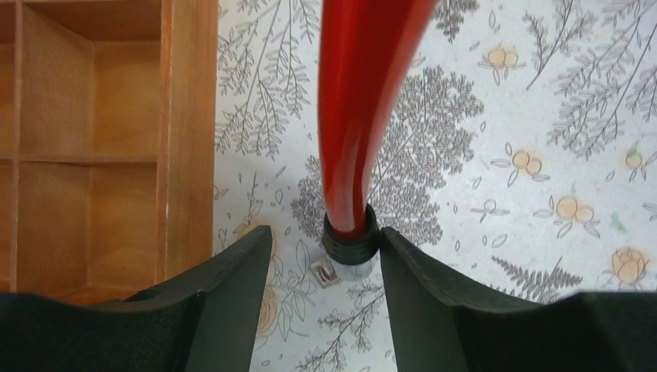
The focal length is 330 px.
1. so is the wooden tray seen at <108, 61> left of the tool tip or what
Yes
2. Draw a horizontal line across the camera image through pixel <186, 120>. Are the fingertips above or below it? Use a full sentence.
The fingertips appear below pixel <186, 120> in the camera image.
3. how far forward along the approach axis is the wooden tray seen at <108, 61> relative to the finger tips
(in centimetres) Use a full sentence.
Moving straight along its axis, the tool tip reaches the level of the wooden tray seen at <108, 61> after 12.3 cm.
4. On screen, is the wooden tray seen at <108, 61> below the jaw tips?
No.
